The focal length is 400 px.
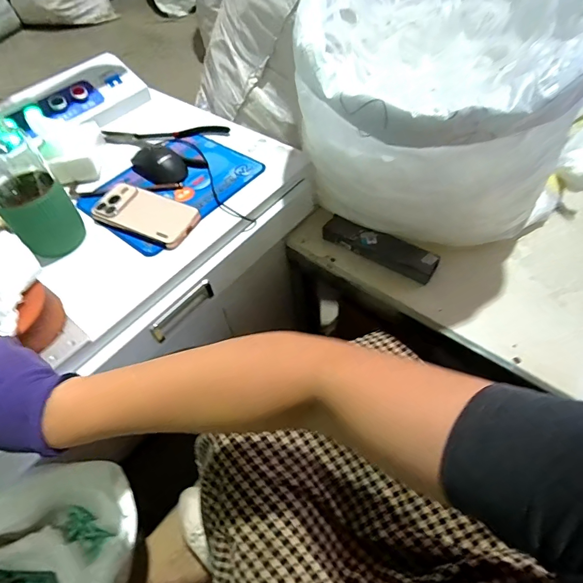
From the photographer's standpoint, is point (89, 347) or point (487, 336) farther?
point (487, 336)

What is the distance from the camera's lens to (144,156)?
65.4 centimetres

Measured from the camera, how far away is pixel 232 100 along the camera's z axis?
96.8 cm

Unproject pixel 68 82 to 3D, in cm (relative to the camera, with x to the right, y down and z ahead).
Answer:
(-41.9, -39.2, 75.2)

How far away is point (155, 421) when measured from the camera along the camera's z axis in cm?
32.7

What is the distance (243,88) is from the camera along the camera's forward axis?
93.6 centimetres

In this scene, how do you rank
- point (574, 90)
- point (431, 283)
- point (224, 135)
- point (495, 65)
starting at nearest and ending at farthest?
point (574, 90) → point (495, 65) → point (431, 283) → point (224, 135)

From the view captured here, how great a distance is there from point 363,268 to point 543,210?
12.69 inches

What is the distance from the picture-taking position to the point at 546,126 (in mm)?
410

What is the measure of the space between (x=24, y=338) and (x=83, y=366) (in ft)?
0.233

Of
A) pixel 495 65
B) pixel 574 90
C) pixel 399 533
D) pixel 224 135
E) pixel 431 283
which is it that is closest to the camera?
pixel 574 90

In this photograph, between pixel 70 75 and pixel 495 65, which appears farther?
pixel 70 75

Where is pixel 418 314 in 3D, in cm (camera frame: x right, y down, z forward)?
(19.7, 3.6, 62.1)

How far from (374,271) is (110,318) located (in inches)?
15.97

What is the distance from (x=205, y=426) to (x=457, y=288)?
47.3cm

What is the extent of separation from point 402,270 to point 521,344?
0.657 feet

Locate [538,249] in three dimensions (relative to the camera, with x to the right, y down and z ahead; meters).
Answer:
(0.414, -0.071, 0.670)

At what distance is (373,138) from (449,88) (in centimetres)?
12.9

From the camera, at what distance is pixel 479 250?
655 mm

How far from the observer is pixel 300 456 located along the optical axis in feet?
1.585

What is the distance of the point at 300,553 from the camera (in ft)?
1.379

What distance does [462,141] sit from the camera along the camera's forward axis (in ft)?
1.367

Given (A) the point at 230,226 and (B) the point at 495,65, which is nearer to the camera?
(B) the point at 495,65
